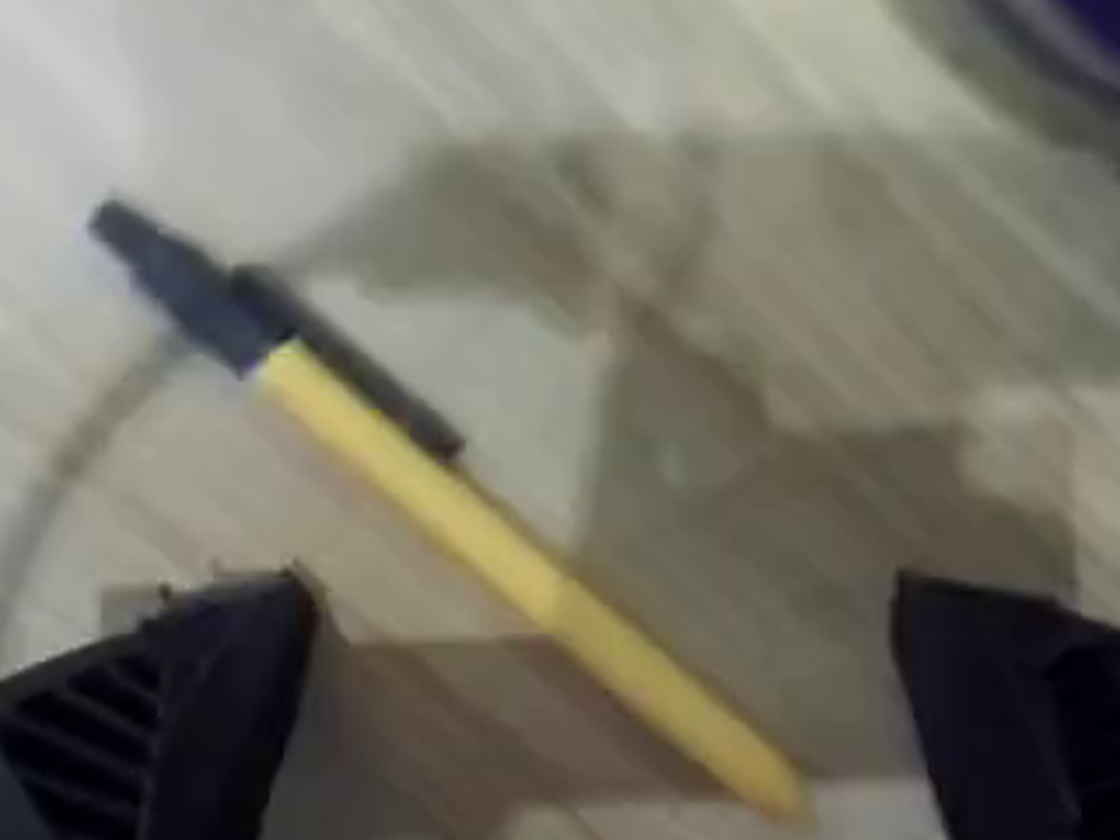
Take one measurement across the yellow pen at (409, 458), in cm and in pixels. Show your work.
Real span ≈ 14.3 cm
Opposite edges: (109, 205), (804, 792)
Span in pixels = √((804 − 109)² + (792 − 205)²) = 910 px
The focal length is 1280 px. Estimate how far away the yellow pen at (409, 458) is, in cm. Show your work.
Distance = focal length × real span / span in pixels = 1280 × 14.3 / 910 = 20.1 cm
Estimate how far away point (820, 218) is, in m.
0.201
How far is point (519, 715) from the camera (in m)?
0.212
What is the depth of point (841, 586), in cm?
21.0
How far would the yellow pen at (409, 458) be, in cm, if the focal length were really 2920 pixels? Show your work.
Distance = focal length × real span / span in pixels = 2920 × 14.3 / 910 = 45.9 cm
